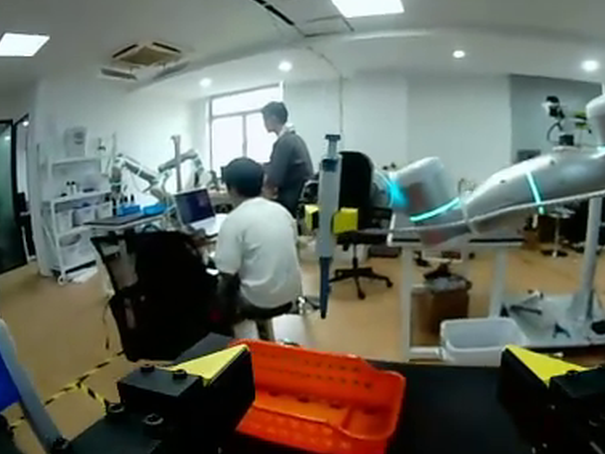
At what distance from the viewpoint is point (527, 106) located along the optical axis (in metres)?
4.12

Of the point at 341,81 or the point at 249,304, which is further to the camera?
the point at 341,81

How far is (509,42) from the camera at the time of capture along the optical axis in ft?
9.49

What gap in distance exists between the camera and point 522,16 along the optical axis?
92.29 inches

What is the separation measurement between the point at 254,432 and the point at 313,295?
96.52 inches

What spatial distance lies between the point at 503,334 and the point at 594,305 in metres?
0.96

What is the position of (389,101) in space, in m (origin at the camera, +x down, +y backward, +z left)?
(-1.913, -4.810, -1.259)

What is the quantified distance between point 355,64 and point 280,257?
3729 millimetres

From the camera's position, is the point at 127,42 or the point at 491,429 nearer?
the point at 491,429

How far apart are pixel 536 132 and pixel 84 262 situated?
675.9 centimetres

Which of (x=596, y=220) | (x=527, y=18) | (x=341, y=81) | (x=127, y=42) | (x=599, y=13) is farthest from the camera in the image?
(x=341, y=81)

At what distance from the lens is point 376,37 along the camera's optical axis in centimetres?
329.2

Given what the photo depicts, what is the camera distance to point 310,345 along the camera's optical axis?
2.12 metres

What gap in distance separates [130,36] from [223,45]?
120.7 centimetres

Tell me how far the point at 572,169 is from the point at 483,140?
186.89 inches

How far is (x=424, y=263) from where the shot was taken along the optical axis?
3.45m

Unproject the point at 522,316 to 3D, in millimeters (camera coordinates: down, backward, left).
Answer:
(612, -1851, -1422)

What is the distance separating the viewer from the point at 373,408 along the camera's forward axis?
487 mm

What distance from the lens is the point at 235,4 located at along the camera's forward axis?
257.6cm

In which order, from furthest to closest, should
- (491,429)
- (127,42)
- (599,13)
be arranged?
(127,42) → (599,13) → (491,429)

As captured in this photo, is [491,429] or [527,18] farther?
[527,18]

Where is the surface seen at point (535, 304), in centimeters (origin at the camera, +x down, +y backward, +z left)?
(56.0, -194.2, -160.5)

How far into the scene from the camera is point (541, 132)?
4099 mm
